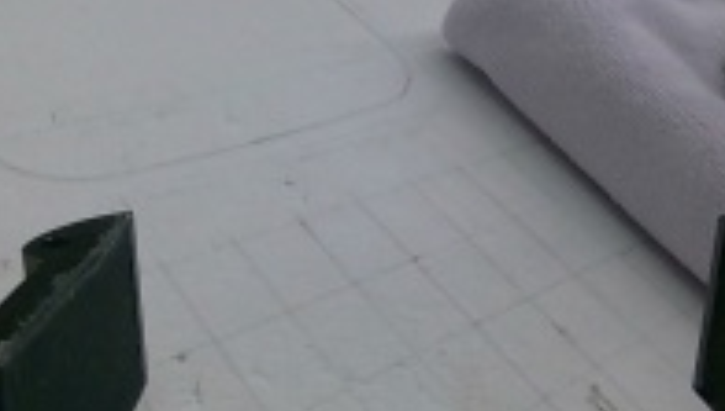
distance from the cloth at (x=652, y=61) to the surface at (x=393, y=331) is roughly 11.5 cm
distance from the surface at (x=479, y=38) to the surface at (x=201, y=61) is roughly 9.0 cm
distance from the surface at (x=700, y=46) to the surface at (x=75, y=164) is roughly 19.3 cm
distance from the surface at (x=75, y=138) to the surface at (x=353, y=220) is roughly 7.5 cm
